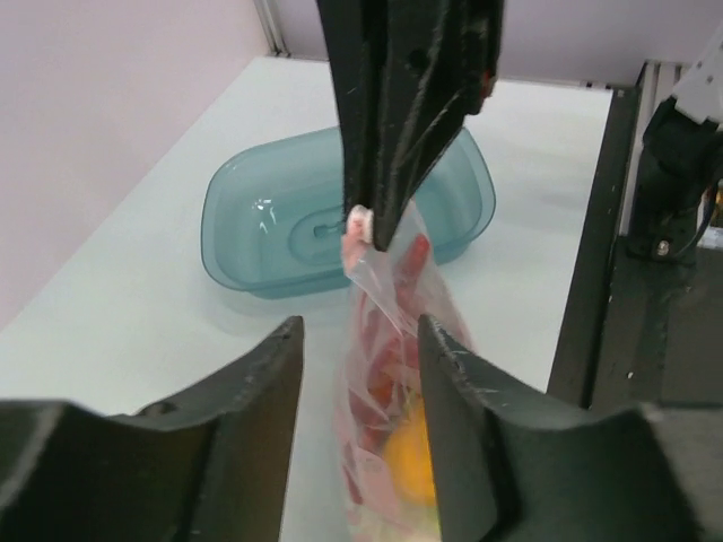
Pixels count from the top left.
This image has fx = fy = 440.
The real-world distance between pixel (383,147) and pixel (581,145) is approximately 585mm.
The range from the camera to pixel (383,147) is 176mm.
From the look of it, pixel (186,334) is 564mm from the camera.
Pixel (451,283) lies at roughly 544mm from the camera.
The camera sees pixel (470,395) at a depth of 85mm.
